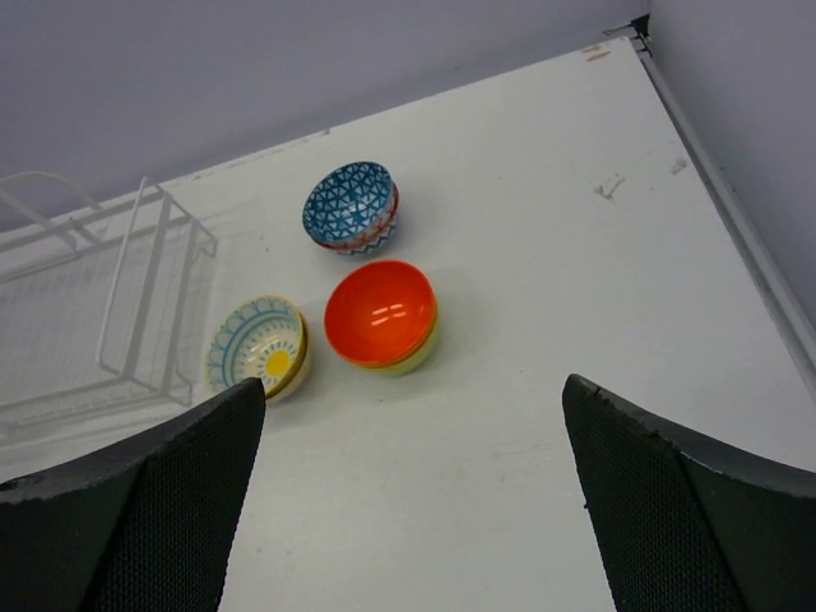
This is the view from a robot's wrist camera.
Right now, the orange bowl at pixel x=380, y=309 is 0.380 metres from the gripper tips.
